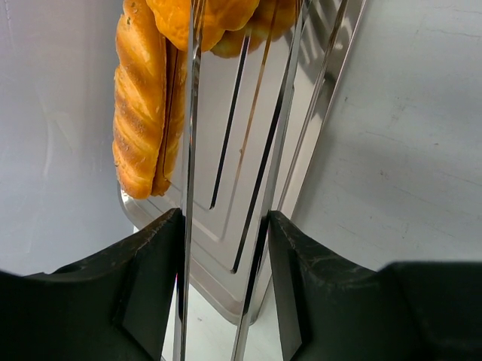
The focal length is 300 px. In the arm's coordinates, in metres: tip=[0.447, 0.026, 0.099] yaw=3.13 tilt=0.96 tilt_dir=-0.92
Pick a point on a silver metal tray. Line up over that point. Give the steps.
Silver metal tray: pixel (220, 265)
Going straight down, the gripper lands at: (306, 191)
Offset right in the picture ≈ -0.094 m
Offset up in the picture ≈ -0.088 m
Picture right, in the arm's axes = (cos(yaw), sin(yaw)) = (cos(3.13), sin(3.13)) = (-1.000, 0.012)
Picture up, in the arm's axes = (-sin(yaw), cos(yaw)) = (-0.012, -1.000)
Move = offset right · picture right + offset up · picture up = -0.094 · (-1.000, 0.012) + (-0.088) · (-0.012, -1.000) = (0.095, 0.087) m
Goal = tip + move = (0.447, 0.026) + (0.095, 0.087) = (0.542, 0.113) m
Distance to move = √(0.095² + 0.087²) = 0.129 m
Lined up before the move (within 0.02 m)? 0.129 ≥ 0.02, so no
